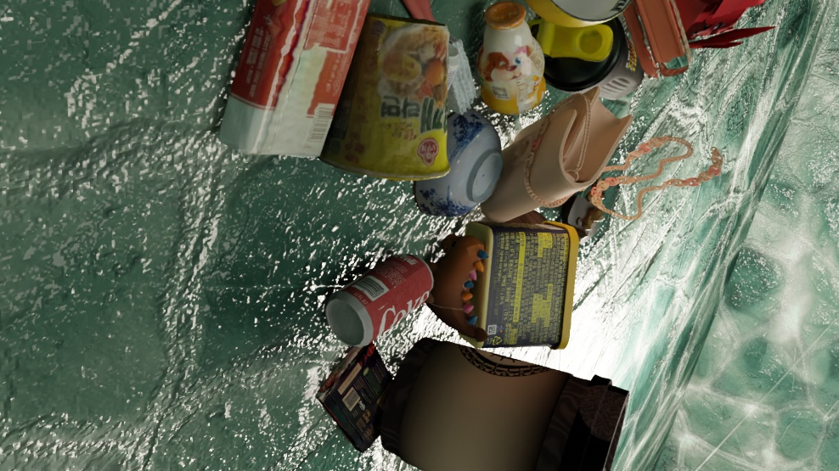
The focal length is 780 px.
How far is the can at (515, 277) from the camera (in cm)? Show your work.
Edges: (521, 223), (521, 347)
True size across the view ~ 13.3 cm
Size in pixels = 347 - 223 = 124 px
Depth = focal length * true size / size in pixels = 780 * 13.3 / 124 = 83.7 cm
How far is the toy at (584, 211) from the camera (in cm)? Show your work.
Edges: (571, 196), (594, 234)
True size across the view ~ 6.1 cm
Size in pixels = sqrt((594 - 571)**2 + (234 - 196)**2) = 44 px
Depth = focal length * true size / size in pixels = 780 * 6.1 / 44 = 108.1 cm
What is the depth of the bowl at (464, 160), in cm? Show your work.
Edges: (479, 112), (426, 214)
True size across the view ~ 11.0 cm
Size in pixels = sqrt((479 - 426)**2 + (214 - 112)**2) = 115 px
Depth = focal length * true size / size in pixels = 780 * 11.0 / 115 = 74.6 cm
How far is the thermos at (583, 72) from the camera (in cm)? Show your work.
Edges: (549, 85), (631, 46)
True size across the view ~ 9.8 cm
Size in pixels = sqrt((631 - 549)**2 + (85 - 46)**2) = 91 px
Depth = focal length * true size / size in pixels = 780 * 9.8 / 91 = 84.0 cm
